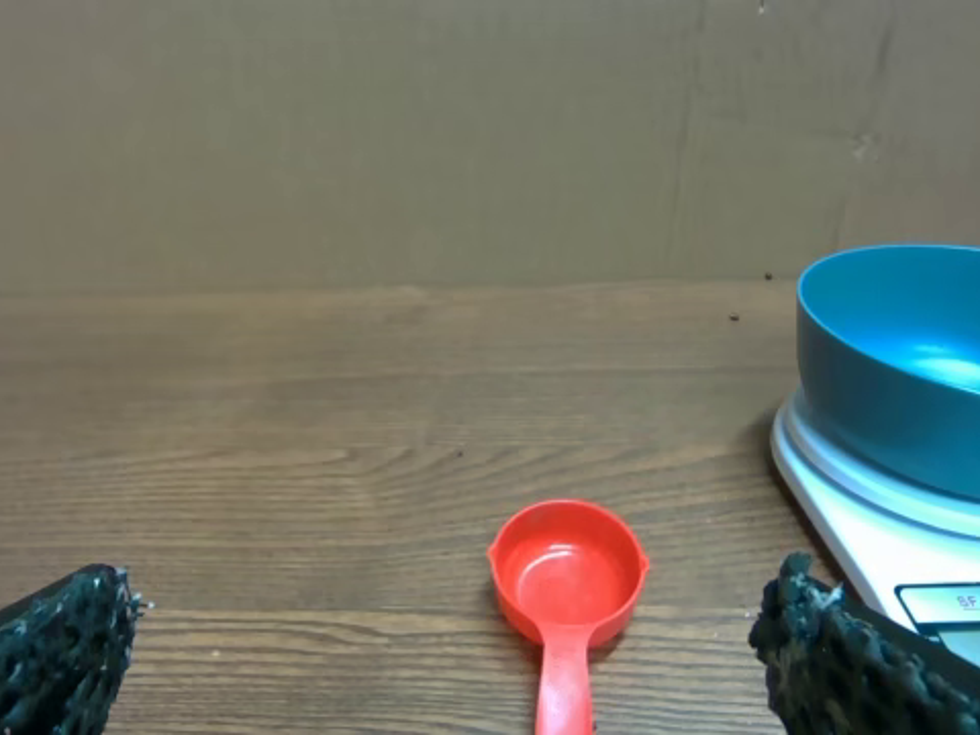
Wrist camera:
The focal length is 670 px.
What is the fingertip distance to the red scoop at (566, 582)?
21.8 cm

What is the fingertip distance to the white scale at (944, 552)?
28.5 cm

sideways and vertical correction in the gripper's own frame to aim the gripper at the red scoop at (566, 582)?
5.0 cm right; 14.5 cm down

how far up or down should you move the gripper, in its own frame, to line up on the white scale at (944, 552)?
12.3 cm down

